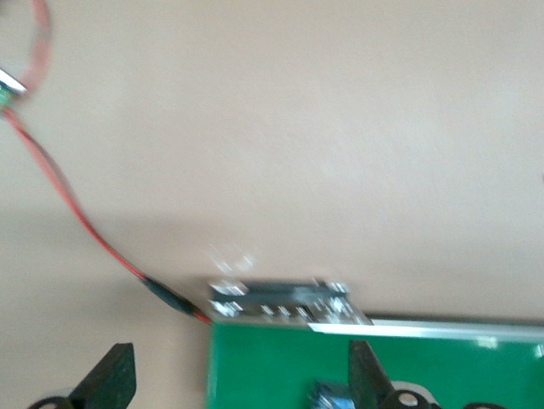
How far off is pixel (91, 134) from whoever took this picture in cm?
32.7
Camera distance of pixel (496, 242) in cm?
38.6
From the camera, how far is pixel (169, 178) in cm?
33.9
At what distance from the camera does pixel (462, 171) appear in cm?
37.5
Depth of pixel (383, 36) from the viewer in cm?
35.6
